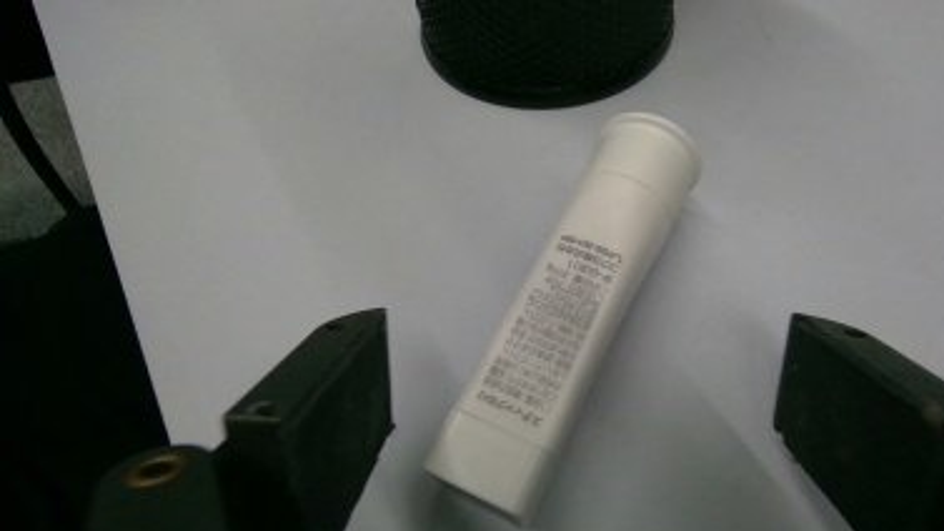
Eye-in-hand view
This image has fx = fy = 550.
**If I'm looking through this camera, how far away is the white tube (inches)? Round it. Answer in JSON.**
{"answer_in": 4}

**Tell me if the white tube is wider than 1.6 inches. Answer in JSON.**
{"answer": false}

